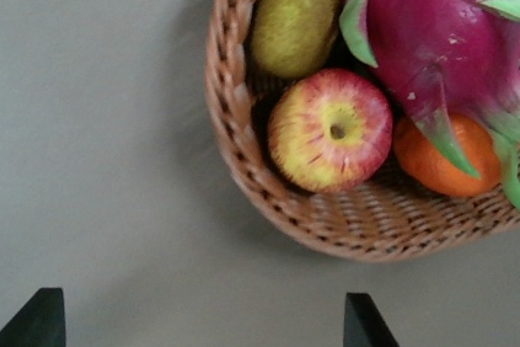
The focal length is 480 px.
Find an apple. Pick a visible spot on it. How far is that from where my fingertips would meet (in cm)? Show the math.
Where the fingertips would meet: at (205, 319), depth ≈ 16.4 cm
Apple: at (331, 122), depth ≈ 26.6 cm
Forward = object depth - fingertip depth = 26.6 - 16.4 = 10.2 cm
Right of the fingertips ≈ 6.4 cm
Down from the fingertips ≈ -7.2 cm
Straight-line distance = sqrt(forward^2 + right^2 + down^2) = sqrt(10.2^2 + 6.4^2 + (-7.2)^2) = 14.0 cm
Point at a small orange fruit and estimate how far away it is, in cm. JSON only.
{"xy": [421, 159], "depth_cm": 29.7}
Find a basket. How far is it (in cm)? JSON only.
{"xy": [387, 219], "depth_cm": 31.4}
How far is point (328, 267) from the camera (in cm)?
36.2
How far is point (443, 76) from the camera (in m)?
0.250
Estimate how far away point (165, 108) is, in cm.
32.0
